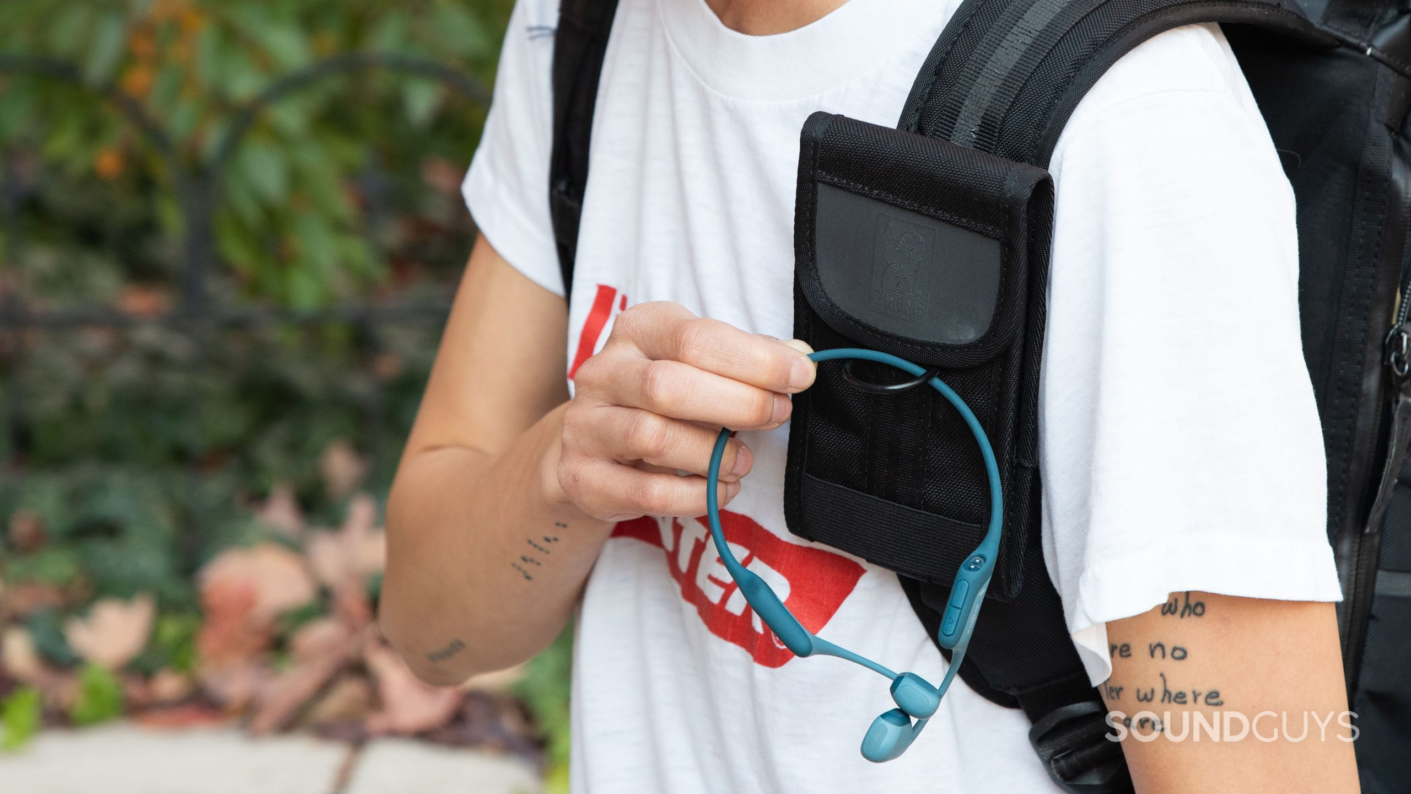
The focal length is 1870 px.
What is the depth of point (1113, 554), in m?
0.620
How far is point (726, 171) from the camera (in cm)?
73.2
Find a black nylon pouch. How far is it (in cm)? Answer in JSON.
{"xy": [920, 307], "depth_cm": 65.2}
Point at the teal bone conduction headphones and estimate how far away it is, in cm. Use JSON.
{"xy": [957, 605], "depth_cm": 65.1}
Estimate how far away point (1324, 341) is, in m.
0.678
